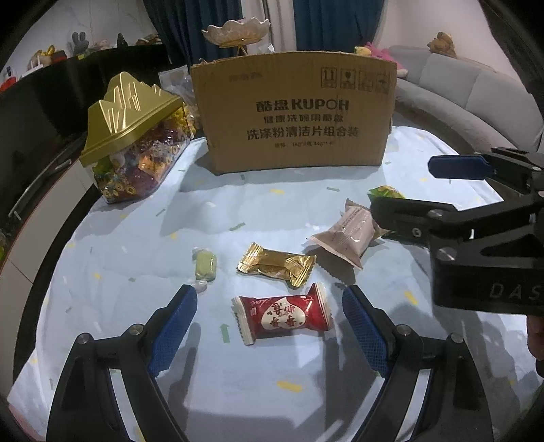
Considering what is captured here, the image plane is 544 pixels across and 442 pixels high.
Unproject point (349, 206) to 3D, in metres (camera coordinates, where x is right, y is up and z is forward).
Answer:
(0.075, 0.023, 0.187)

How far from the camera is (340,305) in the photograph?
0.14m

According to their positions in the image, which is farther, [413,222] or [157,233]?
[157,233]

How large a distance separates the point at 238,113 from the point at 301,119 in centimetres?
7.1

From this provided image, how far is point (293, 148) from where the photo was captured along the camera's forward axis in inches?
9.45

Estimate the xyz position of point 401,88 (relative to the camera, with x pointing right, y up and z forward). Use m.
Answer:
(0.875, 0.948, 0.946)

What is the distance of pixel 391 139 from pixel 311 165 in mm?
202

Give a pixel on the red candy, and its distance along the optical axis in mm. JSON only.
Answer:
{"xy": [282, 315], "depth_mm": 122}

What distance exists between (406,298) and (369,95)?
20.9 cm

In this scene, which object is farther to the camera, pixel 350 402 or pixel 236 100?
pixel 236 100

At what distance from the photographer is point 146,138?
239 millimetres

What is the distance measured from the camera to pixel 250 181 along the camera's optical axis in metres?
0.25

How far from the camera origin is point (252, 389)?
10.5cm

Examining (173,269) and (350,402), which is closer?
(350,402)

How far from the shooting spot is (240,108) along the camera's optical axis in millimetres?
200

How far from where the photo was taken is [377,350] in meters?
0.07

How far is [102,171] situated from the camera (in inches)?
8.75

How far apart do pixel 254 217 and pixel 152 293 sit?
0.12 meters
